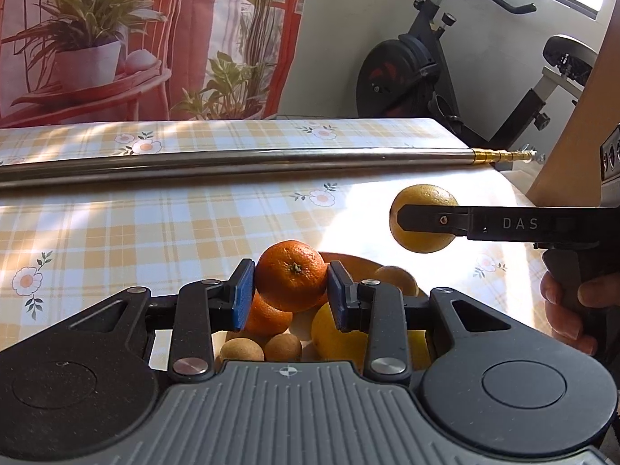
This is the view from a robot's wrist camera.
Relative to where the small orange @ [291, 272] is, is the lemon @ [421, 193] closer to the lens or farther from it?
farther

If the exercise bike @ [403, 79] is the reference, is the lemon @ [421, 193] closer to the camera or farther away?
closer

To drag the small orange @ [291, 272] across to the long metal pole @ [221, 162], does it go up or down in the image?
up

